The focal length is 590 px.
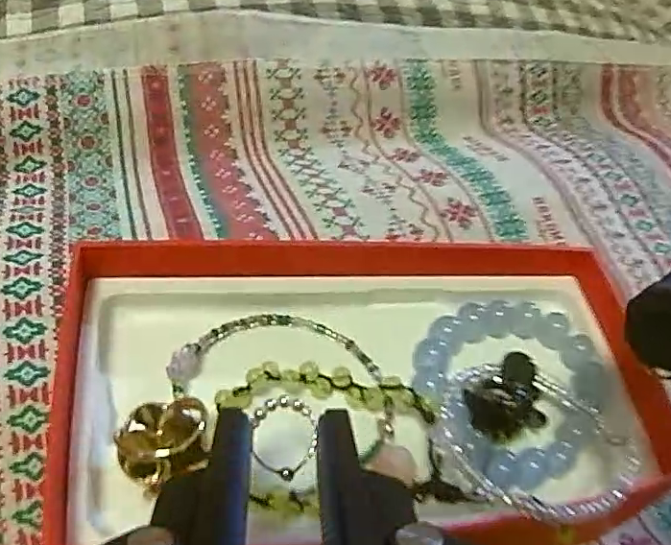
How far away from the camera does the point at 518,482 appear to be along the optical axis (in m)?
0.15

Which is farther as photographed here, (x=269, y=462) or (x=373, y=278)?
(x=373, y=278)

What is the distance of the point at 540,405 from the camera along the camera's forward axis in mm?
173

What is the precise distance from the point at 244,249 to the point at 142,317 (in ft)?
0.12

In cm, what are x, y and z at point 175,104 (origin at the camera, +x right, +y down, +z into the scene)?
(-8.0, -8.6, 28.3)

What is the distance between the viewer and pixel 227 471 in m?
0.10

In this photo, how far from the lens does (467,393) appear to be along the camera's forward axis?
165mm

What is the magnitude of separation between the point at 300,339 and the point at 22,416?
9.7 centimetres

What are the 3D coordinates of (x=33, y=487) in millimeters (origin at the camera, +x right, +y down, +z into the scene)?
(-93, 67, 158)

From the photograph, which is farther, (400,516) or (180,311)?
(180,311)

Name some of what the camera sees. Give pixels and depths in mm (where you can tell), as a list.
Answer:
- gold brooch [161,438]: 137 mm
- small silver ring [280,444]
- red box [639,460]: 161 mm
- pale blue bead bracelet [507,325]

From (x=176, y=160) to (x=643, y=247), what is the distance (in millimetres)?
246

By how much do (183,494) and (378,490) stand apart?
32 mm

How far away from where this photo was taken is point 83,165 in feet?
0.87

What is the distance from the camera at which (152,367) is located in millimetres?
158

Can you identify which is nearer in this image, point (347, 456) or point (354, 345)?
point (347, 456)

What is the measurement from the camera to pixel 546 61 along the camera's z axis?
0.35 meters

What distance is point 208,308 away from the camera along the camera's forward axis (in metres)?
0.17
